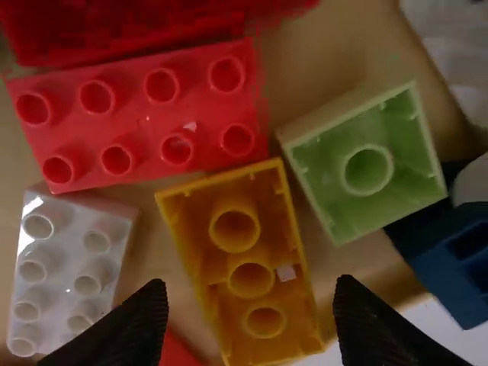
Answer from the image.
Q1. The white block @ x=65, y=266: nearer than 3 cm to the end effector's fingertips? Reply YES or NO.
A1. NO

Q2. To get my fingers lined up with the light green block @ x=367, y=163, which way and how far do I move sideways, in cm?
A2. Right 3.1 cm

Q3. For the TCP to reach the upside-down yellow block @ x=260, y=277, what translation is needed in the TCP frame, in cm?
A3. Right 0.2 cm, then up 0.9 cm, then back 0.2 cm

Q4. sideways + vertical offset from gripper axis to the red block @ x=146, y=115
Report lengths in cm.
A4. Left 2.8 cm, then up 5.5 cm

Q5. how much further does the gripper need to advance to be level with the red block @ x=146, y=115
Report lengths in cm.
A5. 0.8 cm

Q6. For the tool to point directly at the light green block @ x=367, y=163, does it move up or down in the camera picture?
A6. Up

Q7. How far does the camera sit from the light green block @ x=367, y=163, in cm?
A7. 7.9 cm

